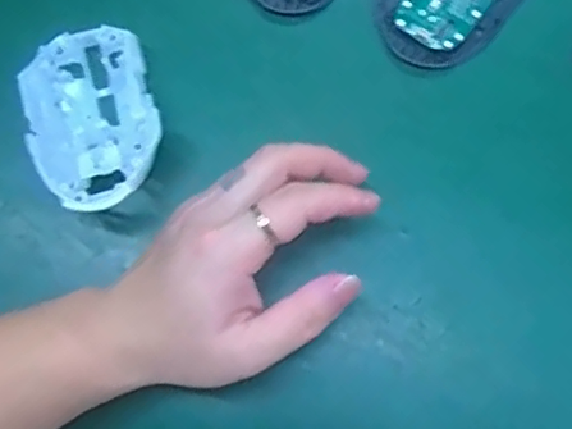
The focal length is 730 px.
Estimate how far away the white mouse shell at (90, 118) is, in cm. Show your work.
Endpoints: (90, 28), (90, 212)
True span ≈ 10.4 cm
Span in pixels = 212 − 28 = 184 px
Distance from the camera = focal length × true span ÷ span in pixels = 730 × 10.4 ÷ 184 = 41.3 cm
